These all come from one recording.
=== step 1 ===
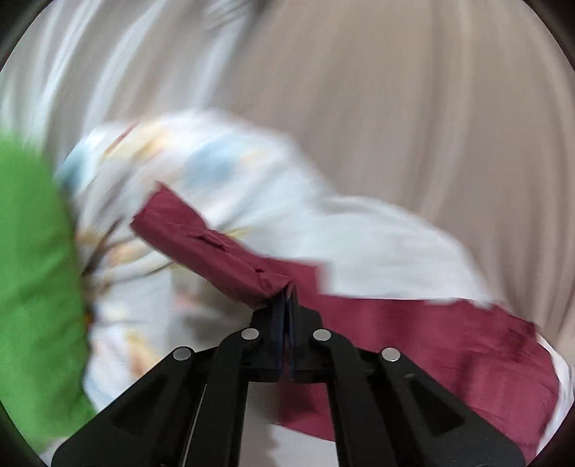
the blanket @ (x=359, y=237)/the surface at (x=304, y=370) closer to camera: the surface at (x=304, y=370)
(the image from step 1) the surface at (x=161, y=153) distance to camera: 20.5 cm
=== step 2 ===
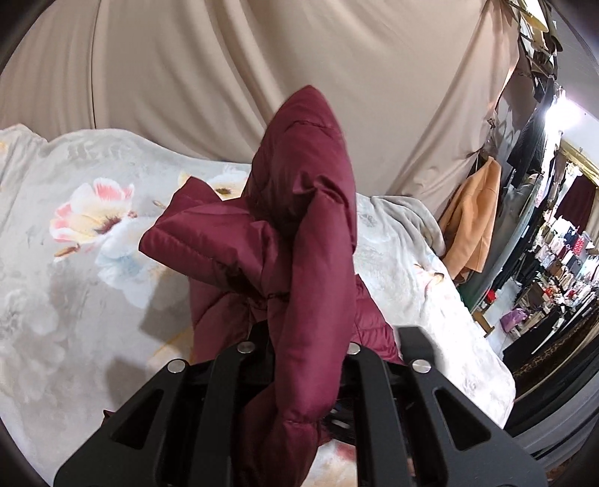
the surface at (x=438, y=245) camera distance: 78.7 cm
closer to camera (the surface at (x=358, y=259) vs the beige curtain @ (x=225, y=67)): the beige curtain @ (x=225, y=67)
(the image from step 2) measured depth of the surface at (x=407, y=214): 73.0 cm
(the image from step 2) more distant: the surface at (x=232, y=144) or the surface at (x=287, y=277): the surface at (x=232, y=144)
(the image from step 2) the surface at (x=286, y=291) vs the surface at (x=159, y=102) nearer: the surface at (x=286, y=291)
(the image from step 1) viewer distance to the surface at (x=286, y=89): 35.6 cm
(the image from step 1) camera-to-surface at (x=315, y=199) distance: 39.5 cm
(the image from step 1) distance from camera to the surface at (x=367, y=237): 32.6 cm
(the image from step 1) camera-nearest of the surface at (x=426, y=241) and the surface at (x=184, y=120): the surface at (x=184, y=120)
